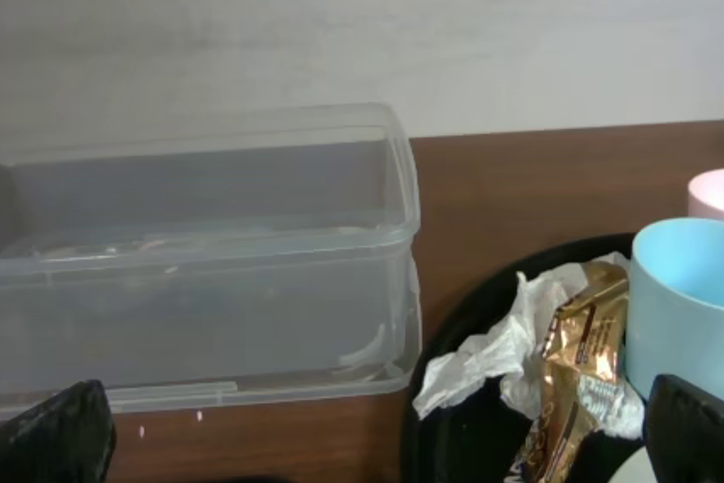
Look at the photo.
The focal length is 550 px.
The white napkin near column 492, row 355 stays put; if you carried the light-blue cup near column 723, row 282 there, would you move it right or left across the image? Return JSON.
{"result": "left"}

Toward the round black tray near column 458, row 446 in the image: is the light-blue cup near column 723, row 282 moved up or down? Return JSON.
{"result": "down"}

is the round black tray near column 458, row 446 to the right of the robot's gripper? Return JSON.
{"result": true}

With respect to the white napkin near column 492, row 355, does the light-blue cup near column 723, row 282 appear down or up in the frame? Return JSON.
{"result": "up"}

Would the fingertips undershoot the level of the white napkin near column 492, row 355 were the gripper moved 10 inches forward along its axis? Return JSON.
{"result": false}

